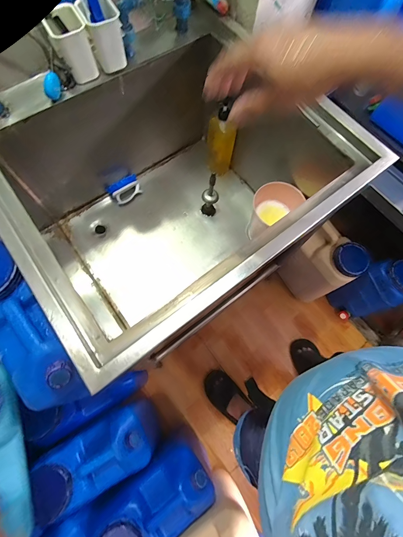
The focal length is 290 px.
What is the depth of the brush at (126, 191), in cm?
99.2
